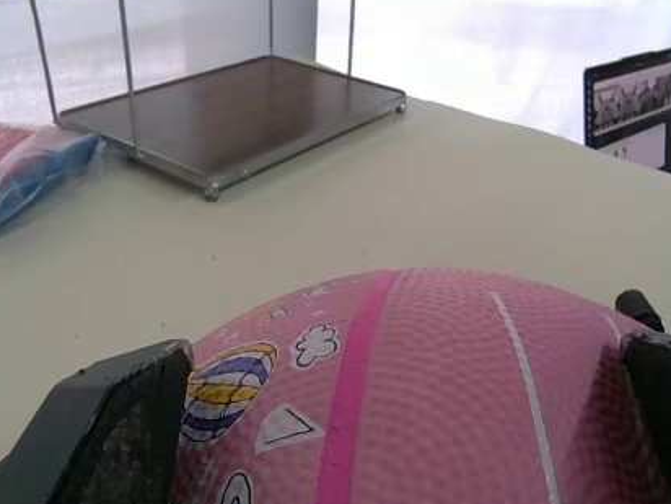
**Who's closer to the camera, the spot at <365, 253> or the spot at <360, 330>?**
The spot at <360, 330>

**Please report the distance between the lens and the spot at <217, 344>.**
0.121 m

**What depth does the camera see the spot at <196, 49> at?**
0.779 m

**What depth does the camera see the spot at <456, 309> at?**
0.104 m

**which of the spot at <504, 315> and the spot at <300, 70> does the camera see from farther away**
The spot at <300, 70>

